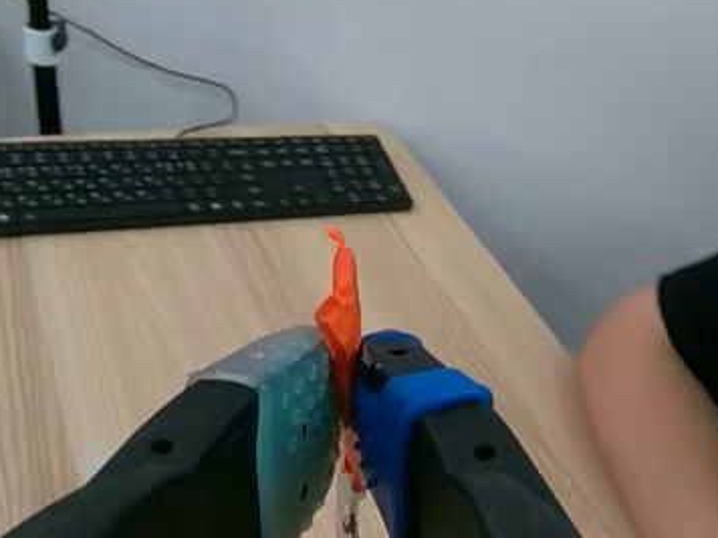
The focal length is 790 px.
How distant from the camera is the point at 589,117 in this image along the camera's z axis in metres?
0.808

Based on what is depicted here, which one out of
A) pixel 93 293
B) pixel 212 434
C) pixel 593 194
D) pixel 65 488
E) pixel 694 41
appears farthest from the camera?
pixel 593 194

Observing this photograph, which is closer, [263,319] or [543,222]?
[263,319]

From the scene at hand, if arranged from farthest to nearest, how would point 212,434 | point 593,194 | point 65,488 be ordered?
point 593,194 → point 65,488 → point 212,434

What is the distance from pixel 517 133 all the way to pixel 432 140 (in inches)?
3.74

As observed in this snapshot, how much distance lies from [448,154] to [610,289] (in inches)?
9.68

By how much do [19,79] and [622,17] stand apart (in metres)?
0.738

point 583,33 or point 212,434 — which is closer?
point 212,434

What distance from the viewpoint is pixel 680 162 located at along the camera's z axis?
798 mm

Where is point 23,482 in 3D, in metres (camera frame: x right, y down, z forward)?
(-0.203, 0.130, 0.484)

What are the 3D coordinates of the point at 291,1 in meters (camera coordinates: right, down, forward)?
(-0.069, -0.278, 0.857)

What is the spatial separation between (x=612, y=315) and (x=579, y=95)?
28.0cm

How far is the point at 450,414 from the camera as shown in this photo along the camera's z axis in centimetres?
9.8

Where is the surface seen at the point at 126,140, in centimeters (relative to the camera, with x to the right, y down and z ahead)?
(-21.4, -11.8, 76.2)

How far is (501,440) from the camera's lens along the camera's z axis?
91 mm

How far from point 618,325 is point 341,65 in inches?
17.28

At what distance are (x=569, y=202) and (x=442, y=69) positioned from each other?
19.9 centimetres

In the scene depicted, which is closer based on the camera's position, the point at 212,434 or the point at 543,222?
the point at 212,434

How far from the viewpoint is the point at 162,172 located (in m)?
0.735

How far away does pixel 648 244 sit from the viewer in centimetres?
86.1

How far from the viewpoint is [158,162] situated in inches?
29.38

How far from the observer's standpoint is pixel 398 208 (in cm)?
77.5

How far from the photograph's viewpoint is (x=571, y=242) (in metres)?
0.895
